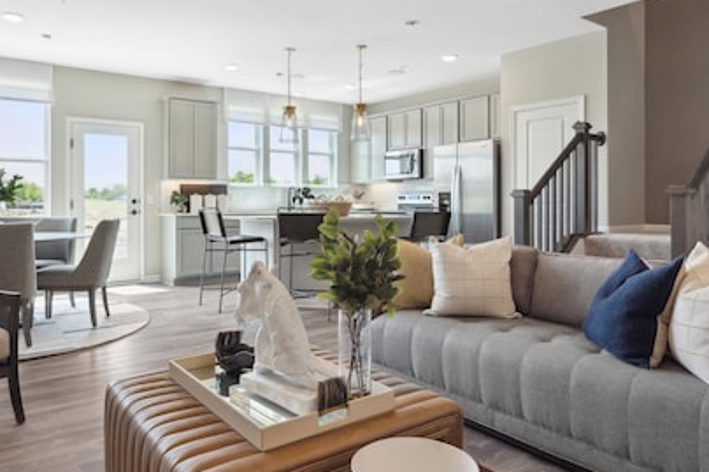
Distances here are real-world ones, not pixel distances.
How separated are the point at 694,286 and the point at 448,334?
106 centimetres

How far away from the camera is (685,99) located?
5.82 meters

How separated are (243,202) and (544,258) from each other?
5.84 meters

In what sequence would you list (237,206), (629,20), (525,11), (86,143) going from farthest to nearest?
(237,206) > (86,143) > (629,20) > (525,11)

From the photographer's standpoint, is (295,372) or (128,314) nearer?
(295,372)

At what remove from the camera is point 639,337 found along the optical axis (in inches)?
86.1

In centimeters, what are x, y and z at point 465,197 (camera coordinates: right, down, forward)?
(137, -49, 690)

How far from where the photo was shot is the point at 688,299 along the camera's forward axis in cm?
212

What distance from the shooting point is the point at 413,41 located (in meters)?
5.59

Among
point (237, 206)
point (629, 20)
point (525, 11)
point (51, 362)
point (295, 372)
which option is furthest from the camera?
point (237, 206)

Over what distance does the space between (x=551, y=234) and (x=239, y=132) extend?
4984mm

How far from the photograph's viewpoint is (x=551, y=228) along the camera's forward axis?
479cm

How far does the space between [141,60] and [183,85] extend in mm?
1198

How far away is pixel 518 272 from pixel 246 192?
5.80 metres

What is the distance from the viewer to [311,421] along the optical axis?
1.60 metres

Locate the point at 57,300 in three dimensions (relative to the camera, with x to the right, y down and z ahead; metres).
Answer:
(-3.28, 0.71, 6.02)

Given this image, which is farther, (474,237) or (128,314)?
(474,237)

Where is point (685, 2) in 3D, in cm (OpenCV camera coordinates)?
(346, -246, 580)

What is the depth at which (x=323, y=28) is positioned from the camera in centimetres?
513

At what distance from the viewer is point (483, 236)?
667 cm

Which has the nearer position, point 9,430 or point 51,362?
point 9,430

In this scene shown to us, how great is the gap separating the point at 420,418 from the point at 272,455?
1.64 feet

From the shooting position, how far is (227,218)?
23.8 ft
